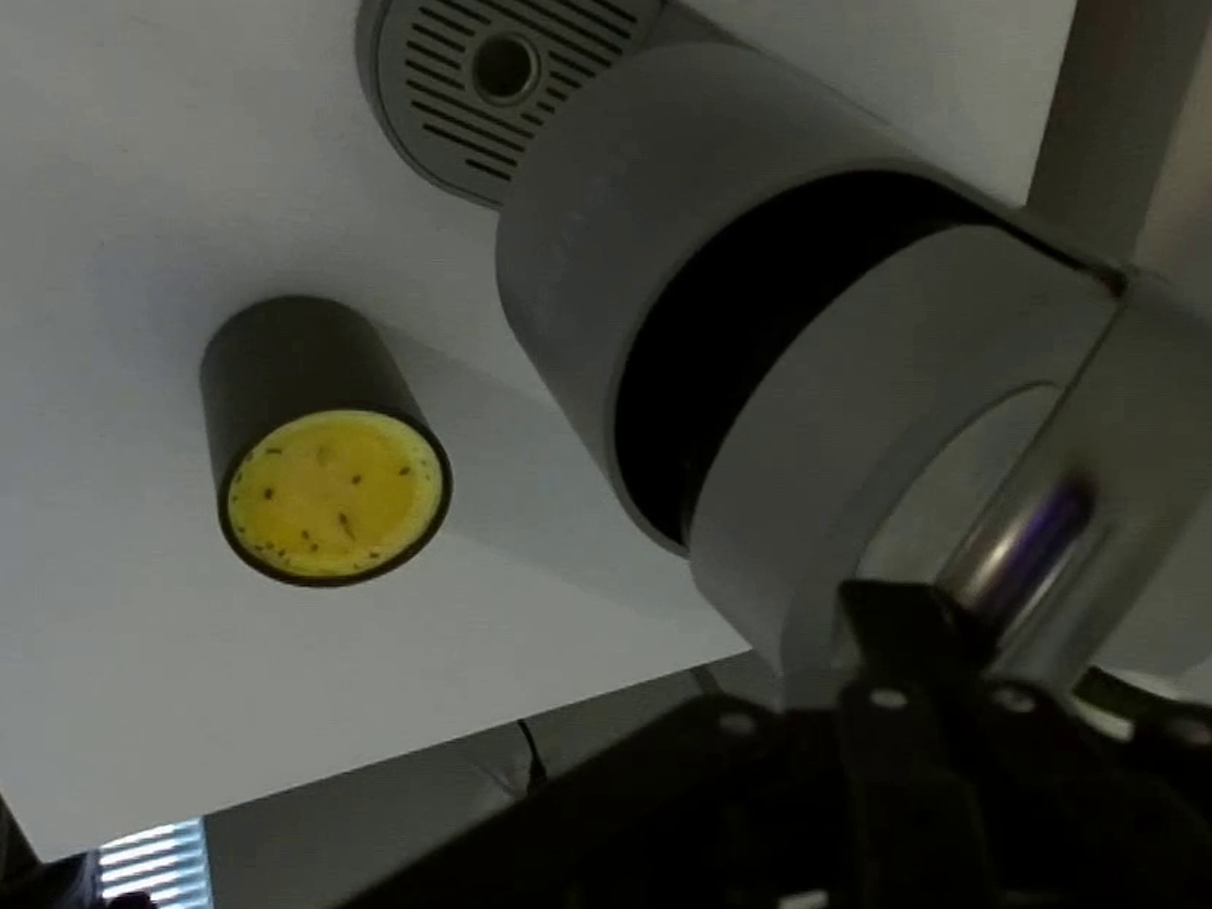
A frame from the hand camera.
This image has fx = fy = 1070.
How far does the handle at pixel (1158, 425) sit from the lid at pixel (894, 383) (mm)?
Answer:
49
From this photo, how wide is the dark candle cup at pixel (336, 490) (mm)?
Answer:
84
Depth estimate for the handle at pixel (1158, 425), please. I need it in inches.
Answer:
7.5
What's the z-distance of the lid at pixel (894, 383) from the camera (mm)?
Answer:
210
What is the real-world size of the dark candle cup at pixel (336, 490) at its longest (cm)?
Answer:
13.1
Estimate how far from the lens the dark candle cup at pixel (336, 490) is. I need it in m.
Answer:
0.441
